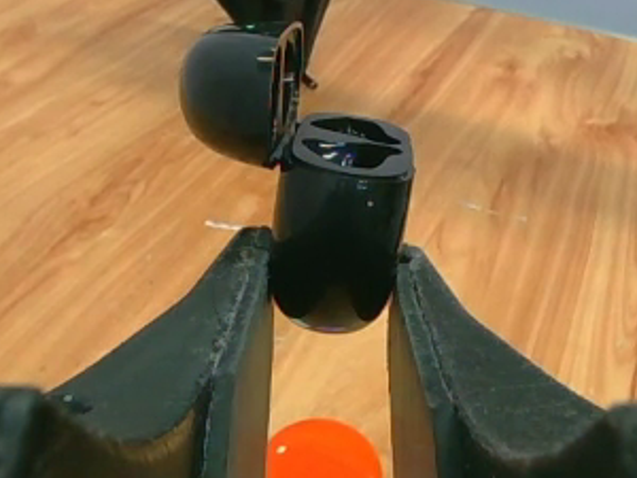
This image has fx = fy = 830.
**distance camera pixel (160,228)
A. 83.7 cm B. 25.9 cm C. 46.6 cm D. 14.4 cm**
C

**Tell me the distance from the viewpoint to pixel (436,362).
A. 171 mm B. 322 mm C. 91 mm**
C

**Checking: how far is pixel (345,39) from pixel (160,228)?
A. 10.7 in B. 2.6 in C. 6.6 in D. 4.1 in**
A

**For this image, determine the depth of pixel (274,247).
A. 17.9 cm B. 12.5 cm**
B

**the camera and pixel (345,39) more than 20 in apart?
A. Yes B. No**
A

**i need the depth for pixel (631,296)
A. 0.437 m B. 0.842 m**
A

